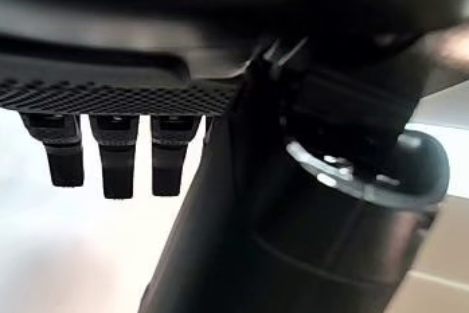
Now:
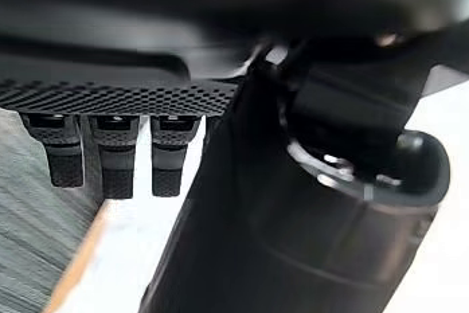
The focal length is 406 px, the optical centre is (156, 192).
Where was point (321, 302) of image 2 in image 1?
on the gripper
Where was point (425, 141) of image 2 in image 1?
on the gripper
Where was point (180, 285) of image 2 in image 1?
on the gripper
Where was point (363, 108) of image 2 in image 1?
on the gripper
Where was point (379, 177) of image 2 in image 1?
on the gripper
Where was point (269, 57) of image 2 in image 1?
on the gripper
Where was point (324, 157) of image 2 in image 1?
on the gripper
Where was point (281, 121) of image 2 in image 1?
on the gripper
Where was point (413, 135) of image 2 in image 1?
on the gripper
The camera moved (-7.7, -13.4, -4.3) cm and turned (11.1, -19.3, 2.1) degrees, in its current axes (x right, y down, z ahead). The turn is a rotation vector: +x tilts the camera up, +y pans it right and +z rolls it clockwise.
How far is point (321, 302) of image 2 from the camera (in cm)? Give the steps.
In image 1: it moves with the camera, so can't triangulate
Depth ≈ 6.0 cm
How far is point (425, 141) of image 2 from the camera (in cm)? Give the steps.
In image 1: it moves with the camera, so can't triangulate
Depth ≈ 6.5 cm
